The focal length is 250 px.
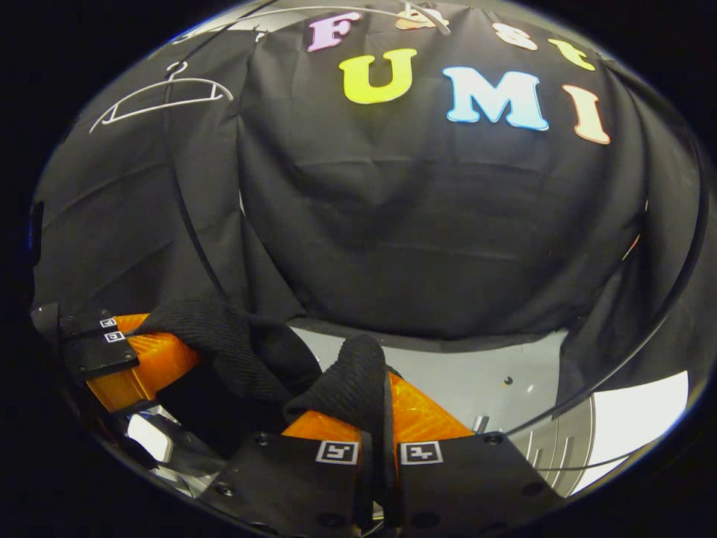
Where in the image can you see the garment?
[234, 350]

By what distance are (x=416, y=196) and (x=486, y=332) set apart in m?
0.72

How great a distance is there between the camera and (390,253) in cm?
78.7

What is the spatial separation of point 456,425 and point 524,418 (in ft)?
3.02

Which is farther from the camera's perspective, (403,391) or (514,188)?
(514,188)

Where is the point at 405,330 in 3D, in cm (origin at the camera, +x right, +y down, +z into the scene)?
(19.5, 29.2, 95.3)

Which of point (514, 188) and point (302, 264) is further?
point (302, 264)

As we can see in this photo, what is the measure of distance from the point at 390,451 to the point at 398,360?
0.90 metres

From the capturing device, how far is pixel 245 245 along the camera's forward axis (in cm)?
89.5

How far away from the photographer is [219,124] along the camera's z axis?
650mm

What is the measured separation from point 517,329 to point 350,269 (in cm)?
78.6

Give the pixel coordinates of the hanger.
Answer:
(160,93)

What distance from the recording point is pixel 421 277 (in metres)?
0.80

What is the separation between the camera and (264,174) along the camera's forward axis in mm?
773

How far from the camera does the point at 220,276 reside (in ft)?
2.67

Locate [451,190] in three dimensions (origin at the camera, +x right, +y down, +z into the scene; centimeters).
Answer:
(26.8, -26.2, 63.0)

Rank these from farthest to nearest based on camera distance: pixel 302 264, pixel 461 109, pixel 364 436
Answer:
pixel 302 264
pixel 461 109
pixel 364 436

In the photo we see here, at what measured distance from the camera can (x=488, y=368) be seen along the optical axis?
803mm

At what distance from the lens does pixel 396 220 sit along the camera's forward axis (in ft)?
2.37
